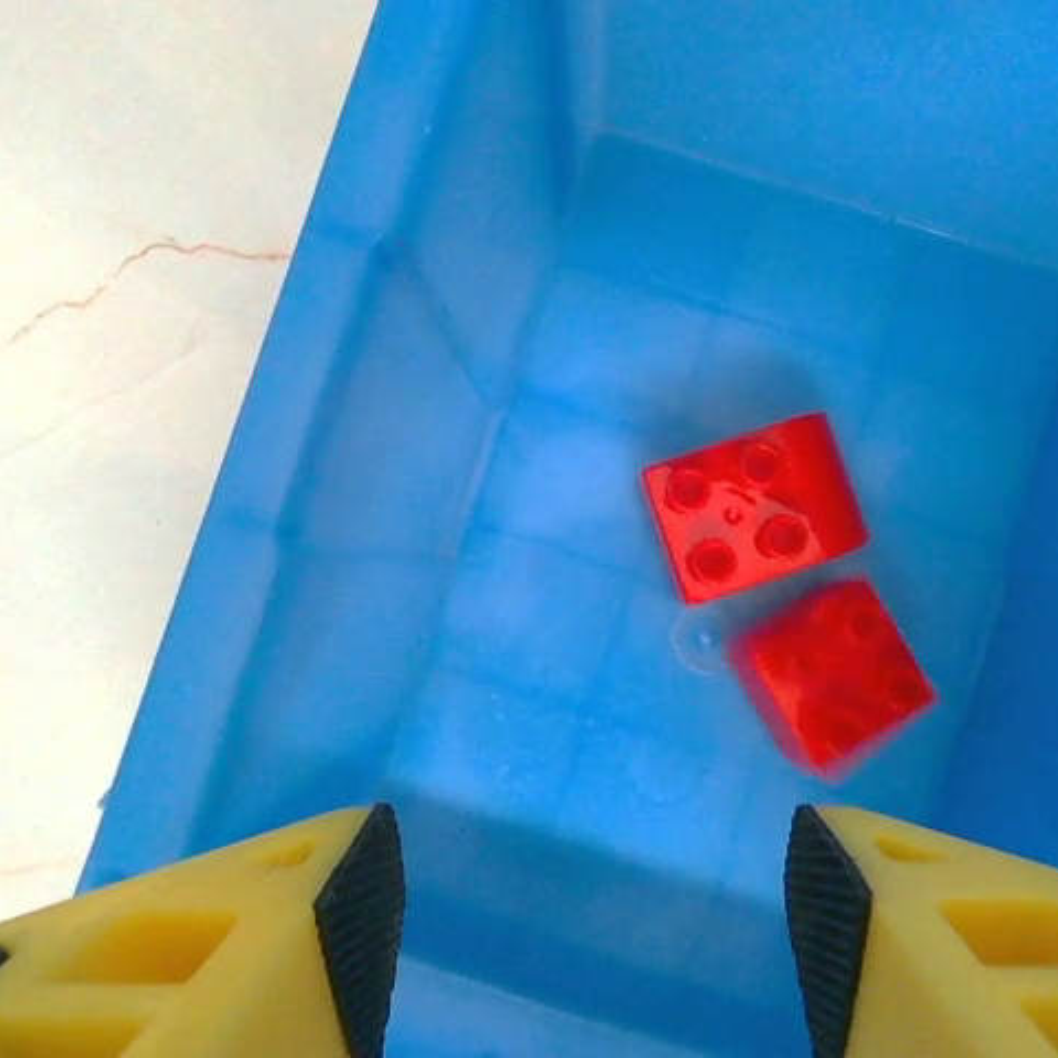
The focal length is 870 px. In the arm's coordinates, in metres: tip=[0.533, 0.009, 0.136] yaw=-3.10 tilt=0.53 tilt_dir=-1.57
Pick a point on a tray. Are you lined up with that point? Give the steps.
Tray: pixel (294, 552)
Where the gripper would land: (582, 718)
Error right in the picture ≈ -0.035 m
Error up in the picture ≈ 0.033 m
Picture right, in the arm's axes = (cos(yaw), sin(yaw)) = (cos(-3.10), sin(-3.10)) = (-0.999, -0.042)
Picture up, in the arm's axes = (-sin(yaw), cos(yaw)) = (0.042, -0.999)
Move = error right * picture right + error up * picture up = -0.035 * (-0.999, -0.042) + 0.033 * (0.042, -0.999) = (0.036, -0.031) m
Goal = tip + move = (0.533, 0.009) + (0.036, -0.031) = (0.569, -0.022) m
Length of the move = sqrt(0.036^2 + (-0.031)^2) = 0.048 m
Lined up (within 0.02 m)? 0.048 >= 0.02, so no
